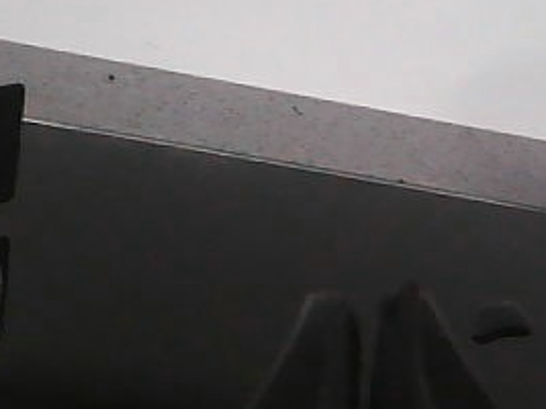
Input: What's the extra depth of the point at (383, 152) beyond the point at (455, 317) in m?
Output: 0.115 m.
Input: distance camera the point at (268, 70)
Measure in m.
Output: 0.562 m.
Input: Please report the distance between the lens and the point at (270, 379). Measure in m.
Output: 0.094 m.
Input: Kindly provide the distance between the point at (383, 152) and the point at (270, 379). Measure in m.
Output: 0.435 m.
